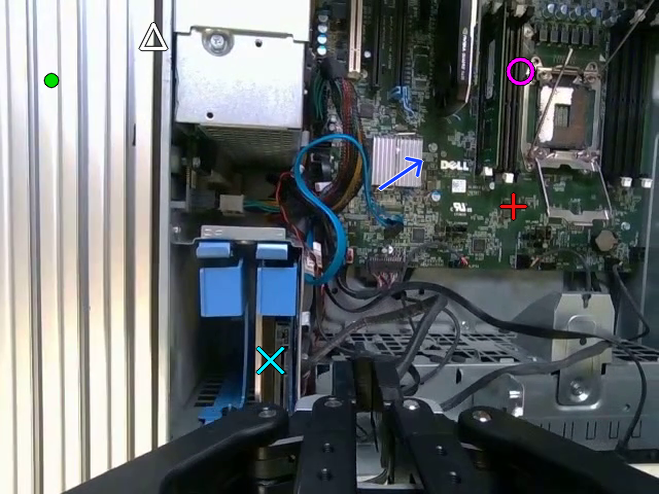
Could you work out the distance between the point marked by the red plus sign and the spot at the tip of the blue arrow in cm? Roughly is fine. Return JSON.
{"estimate_cm": 10}
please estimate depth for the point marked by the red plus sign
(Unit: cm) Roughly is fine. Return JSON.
{"estimate_cm": 37}
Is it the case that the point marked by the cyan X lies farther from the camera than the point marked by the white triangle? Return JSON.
{"estimate": false}
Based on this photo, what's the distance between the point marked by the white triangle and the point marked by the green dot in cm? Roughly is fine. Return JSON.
{"estimate_cm": 9}
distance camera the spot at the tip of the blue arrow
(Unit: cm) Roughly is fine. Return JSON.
{"estimate_cm": 35}
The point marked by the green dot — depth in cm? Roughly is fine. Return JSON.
{"estimate_cm": 34}
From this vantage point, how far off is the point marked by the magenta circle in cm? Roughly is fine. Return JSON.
{"estimate_cm": 35}
